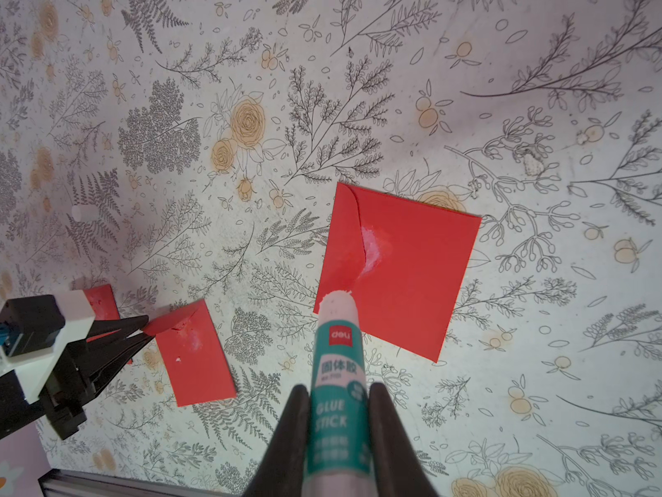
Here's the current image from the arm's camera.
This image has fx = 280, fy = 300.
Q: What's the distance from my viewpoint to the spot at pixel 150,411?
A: Maybe 41.0 cm.
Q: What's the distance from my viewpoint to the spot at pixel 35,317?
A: Depth: 21.9 cm.
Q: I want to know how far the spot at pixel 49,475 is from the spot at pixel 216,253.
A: 74.0 cm
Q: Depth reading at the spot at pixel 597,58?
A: I'd estimate 15.3 cm.
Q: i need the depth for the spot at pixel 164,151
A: It's 30.9 cm away.
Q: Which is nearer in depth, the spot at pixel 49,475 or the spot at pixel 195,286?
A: The closer one is the spot at pixel 195,286.
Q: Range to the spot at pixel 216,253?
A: 30.2 cm, roughly.
